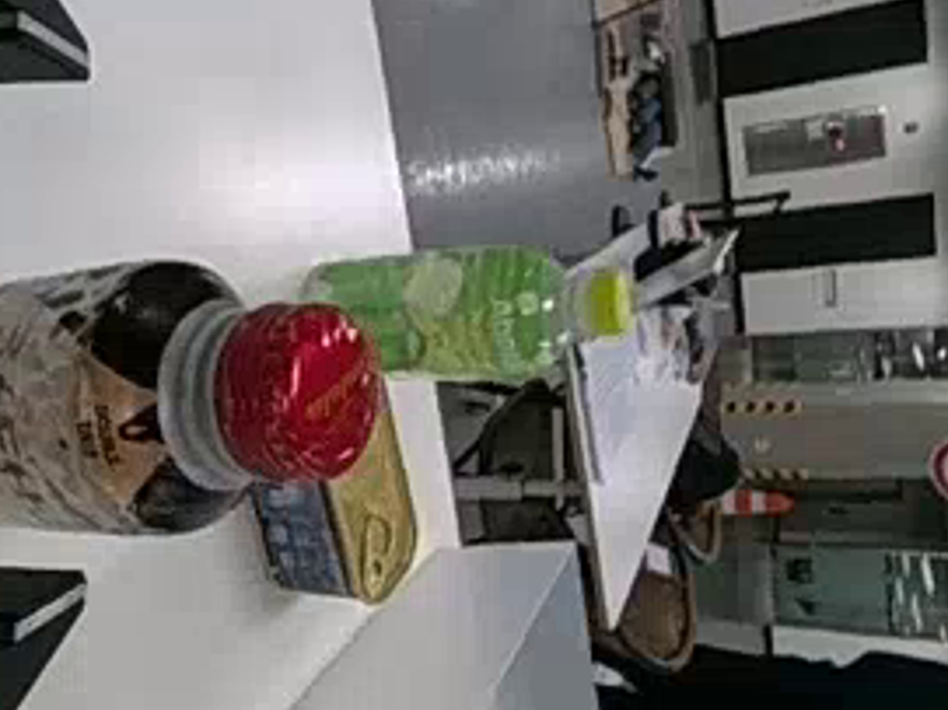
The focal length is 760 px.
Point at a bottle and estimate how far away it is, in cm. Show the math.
Location: (85, 403)
Edges: (115, 267), (115, 533)
Apparent size = 533 - 267 = 266 px
Real size: about 5.7 cm
Distance = focal length * real size / apparent size = 760 * 5.7 / 266 = 16.3 cm
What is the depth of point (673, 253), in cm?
152.9
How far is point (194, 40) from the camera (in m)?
0.315
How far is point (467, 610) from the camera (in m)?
0.394
